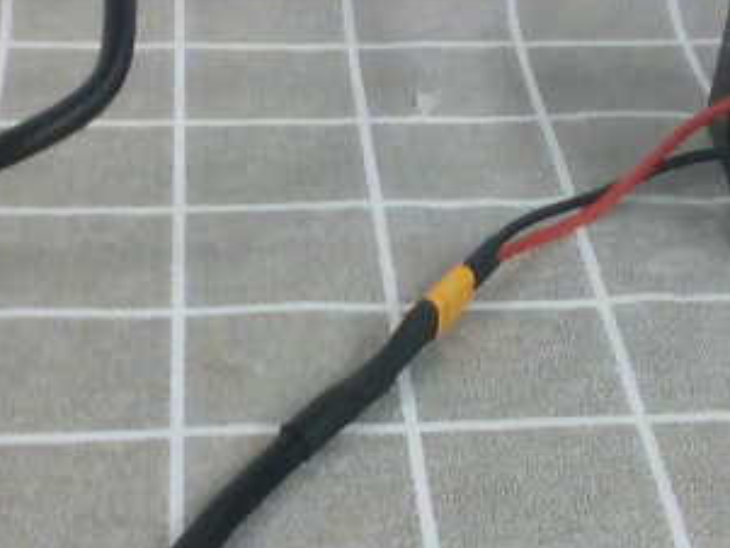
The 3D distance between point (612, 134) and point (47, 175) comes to 14.6 cm.
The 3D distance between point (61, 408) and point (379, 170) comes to 11.2 cm.
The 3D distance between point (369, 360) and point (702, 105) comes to 14.6 cm.
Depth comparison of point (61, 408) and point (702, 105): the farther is point (702, 105).
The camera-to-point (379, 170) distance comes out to 37.4 cm.
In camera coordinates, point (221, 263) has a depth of 34.2 cm.
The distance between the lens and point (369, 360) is 30.8 cm.
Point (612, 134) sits 39.1 cm from the camera.
